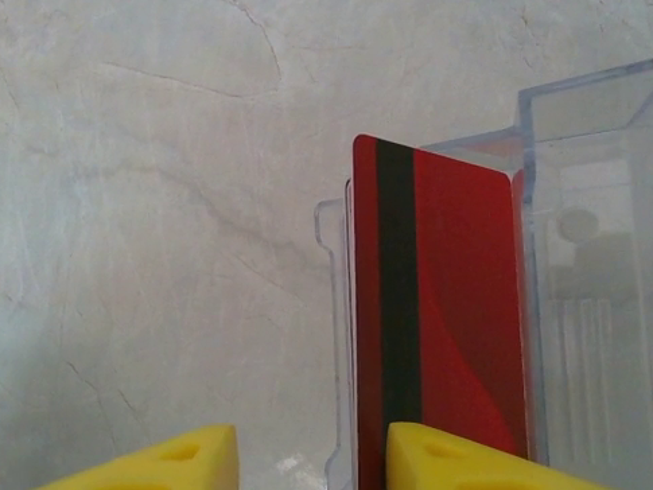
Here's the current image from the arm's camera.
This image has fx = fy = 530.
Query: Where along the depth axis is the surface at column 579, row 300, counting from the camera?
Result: 16.6 centimeters
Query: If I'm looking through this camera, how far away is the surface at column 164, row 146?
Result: 25.5 centimeters
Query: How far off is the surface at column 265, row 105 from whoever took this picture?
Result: 22.8 centimeters
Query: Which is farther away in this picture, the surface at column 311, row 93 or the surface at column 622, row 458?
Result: the surface at column 311, row 93
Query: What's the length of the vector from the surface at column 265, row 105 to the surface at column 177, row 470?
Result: 18.2 centimeters
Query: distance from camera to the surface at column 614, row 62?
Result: 16.8 centimeters
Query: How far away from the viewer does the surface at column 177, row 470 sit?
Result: 7.1 centimeters
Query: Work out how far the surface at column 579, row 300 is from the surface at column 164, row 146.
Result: 19.2 centimeters
